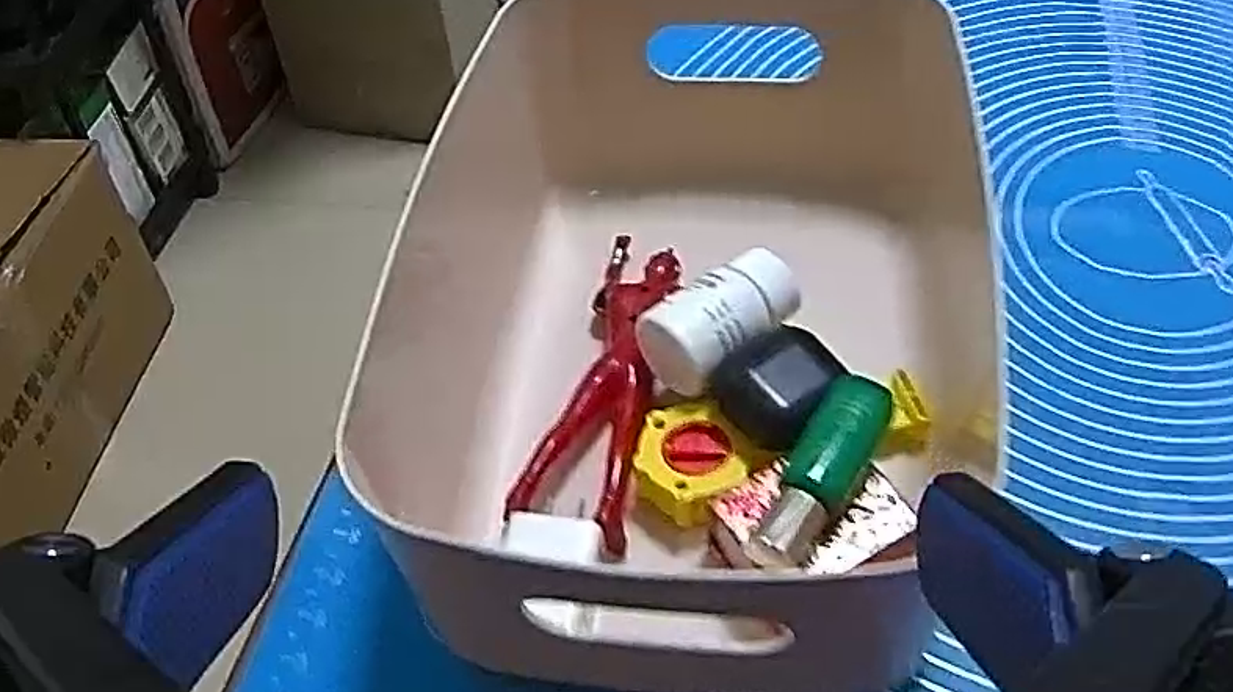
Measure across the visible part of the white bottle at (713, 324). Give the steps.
True size: about 6.7 cm
Opposite edges: (652, 369), (789, 270)
Apparent size = sqrt((789 - 652)^2 + (369 - 270)^2) = 169 px
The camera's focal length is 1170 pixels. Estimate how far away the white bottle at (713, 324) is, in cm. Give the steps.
Distance from the camera = focal length * true size / apparent size = 1170 * 6.7 / 169 = 46.4 cm
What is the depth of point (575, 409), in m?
0.45
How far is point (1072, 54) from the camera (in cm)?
63.4
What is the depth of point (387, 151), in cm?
137.3
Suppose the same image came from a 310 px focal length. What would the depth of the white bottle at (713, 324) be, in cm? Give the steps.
Distance from the camera = focal length * true size / apparent size = 310 * 6.7 / 169 = 12.3 cm
